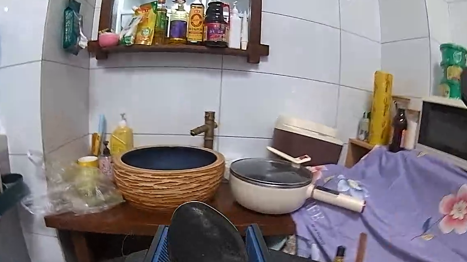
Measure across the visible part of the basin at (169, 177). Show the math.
Real size ~ 33.7 cm
Edges: (114, 181), (220, 181)
Size in pixels = 220 - 114 = 106 px
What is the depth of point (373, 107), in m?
1.002
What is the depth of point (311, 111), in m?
1.122
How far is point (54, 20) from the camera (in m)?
0.602
